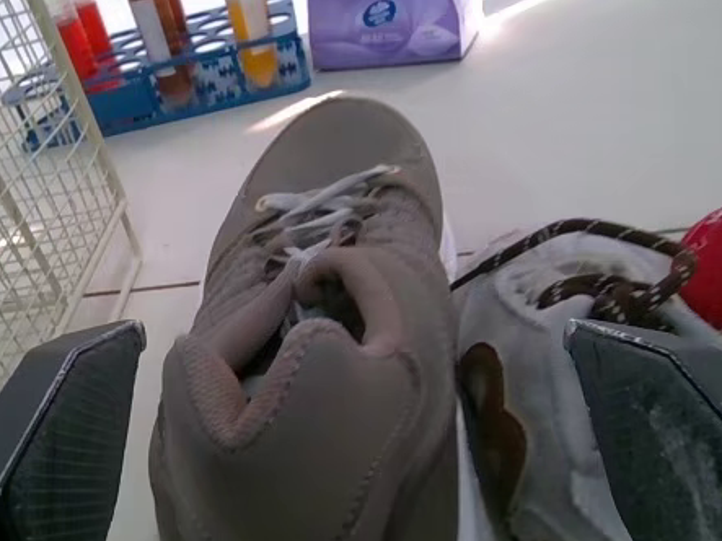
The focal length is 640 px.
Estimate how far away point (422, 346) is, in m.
0.113
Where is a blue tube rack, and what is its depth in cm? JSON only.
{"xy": [129, 106], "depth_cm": 50.4}
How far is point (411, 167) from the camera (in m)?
0.194
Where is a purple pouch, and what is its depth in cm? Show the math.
Location: (396, 4)
Opposite edges: (308, 4), (481, 4)
Size in the image = 481 - 308 = 173 px
True size ~ 13.1 cm
Distance = focal length * true size / size in the image = 640 * 13.1 / 173 = 48.5 cm
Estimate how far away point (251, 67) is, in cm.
48.2
